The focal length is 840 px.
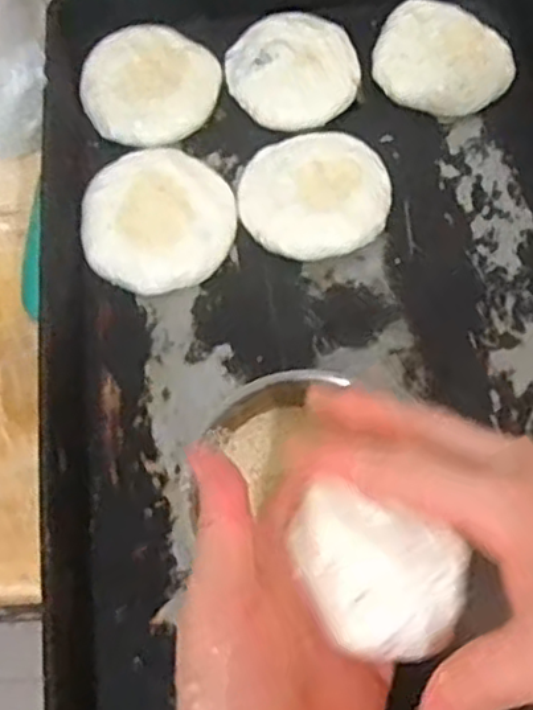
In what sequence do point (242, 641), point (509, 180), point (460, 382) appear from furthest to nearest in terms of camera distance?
point (509, 180), point (460, 382), point (242, 641)

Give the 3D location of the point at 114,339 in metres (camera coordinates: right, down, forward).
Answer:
(-0.105, -0.012, 0.588)

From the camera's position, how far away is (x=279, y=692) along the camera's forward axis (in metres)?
0.311

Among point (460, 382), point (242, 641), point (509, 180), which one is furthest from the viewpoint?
point (509, 180)

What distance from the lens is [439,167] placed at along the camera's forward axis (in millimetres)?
644

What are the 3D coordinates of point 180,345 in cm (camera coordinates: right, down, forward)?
(-5.9, -0.7, 58.5)

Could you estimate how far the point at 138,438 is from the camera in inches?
21.91

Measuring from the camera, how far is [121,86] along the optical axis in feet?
2.138

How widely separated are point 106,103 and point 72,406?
251 mm

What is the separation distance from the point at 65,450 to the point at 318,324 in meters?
0.188

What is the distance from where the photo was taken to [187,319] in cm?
59.4

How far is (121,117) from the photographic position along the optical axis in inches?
25.55

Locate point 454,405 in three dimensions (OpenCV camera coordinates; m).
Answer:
(0.125, 0.033, 0.563)

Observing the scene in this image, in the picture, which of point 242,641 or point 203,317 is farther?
point 203,317

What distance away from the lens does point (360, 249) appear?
614 mm

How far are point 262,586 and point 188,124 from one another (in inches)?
16.58

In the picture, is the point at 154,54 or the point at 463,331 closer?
the point at 463,331

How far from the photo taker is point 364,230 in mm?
602

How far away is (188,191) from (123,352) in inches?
4.96

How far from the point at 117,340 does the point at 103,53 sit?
248mm

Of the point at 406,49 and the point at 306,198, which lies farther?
the point at 406,49

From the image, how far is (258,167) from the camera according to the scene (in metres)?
0.618

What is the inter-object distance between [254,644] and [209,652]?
0.018 meters
